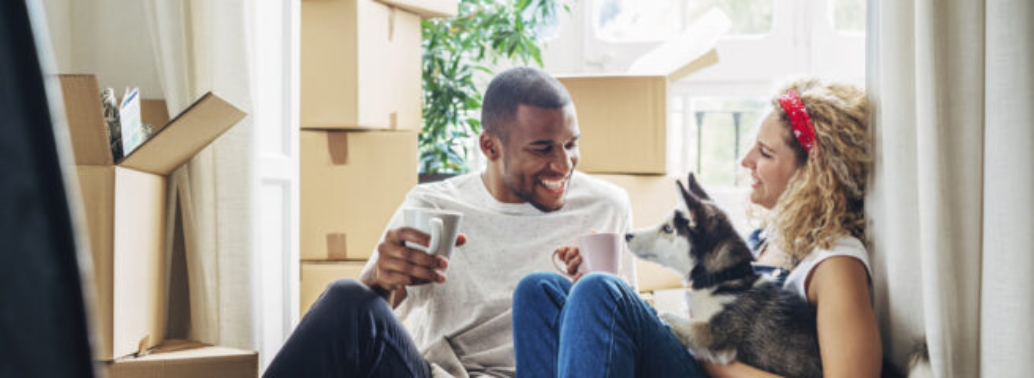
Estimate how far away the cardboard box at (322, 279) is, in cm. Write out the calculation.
Edges: (299, 266), (364, 266)
Actual size: about 18.7 cm
Apparent size = 364 - 299 = 65 px
Focal length: about 830 px
Depth = focal length * actual size / apparent size = 830 * 18.7 / 65 = 238.8 cm
